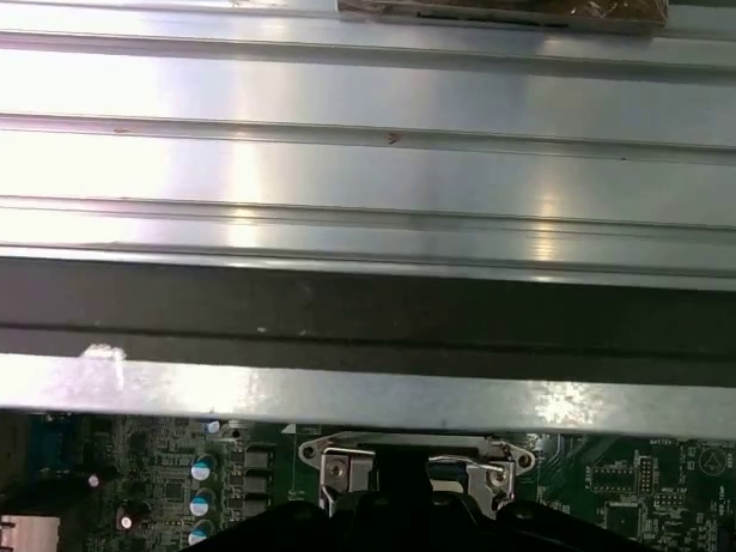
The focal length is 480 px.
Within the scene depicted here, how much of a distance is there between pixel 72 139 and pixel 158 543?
0.638 ft

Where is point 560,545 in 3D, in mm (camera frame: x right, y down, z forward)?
(39, 55, 94)

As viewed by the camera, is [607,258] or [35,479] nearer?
[35,479]

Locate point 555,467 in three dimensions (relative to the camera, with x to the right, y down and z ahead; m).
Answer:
(0.082, 0.084, 0.205)

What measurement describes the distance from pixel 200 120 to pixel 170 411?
0.208 m

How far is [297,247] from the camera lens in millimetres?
239

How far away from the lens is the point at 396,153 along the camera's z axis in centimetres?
23.8

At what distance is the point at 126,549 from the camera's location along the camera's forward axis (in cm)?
20.2

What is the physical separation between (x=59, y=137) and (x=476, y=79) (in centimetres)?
20.8

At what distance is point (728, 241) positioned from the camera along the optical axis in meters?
0.242

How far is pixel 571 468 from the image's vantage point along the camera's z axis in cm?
20.5

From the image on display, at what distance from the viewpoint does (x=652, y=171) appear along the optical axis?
237mm

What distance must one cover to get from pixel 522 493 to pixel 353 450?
7.7 centimetres

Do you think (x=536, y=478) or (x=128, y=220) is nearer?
(x=536, y=478)

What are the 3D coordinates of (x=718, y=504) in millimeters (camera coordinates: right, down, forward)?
(155, 101, 206)

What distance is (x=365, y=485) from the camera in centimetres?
19.6

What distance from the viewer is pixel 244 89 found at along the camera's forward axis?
0.768ft

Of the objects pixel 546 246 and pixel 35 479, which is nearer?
pixel 35 479

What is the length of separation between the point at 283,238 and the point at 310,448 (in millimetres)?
101

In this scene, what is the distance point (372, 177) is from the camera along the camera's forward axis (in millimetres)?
238

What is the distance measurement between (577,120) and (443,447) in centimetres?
17.0
